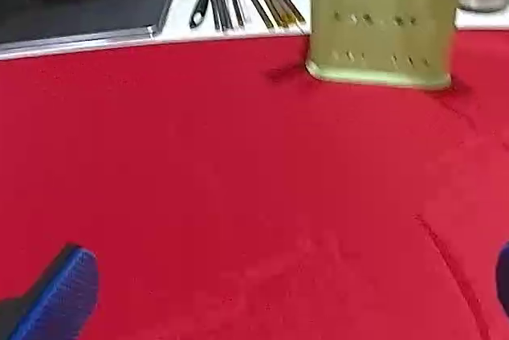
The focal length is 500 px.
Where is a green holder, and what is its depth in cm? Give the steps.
Position in the image: (384, 14)
Endpoints: (311, 3), (456, 10)
Apparent span = √((456 − 311)² + (10 − 3)²) = 145 px
True span ≈ 13.1 cm
Distance = focal length × true span ÷ apparent span = 500 × 13.1 ÷ 145 = 45.2 cm
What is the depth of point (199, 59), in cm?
51.1
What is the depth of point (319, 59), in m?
0.48
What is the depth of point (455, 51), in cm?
52.0
